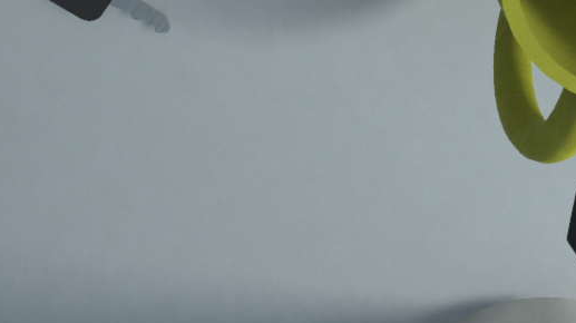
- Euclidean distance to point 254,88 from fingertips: 178 mm
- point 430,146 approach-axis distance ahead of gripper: 165 mm
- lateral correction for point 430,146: right
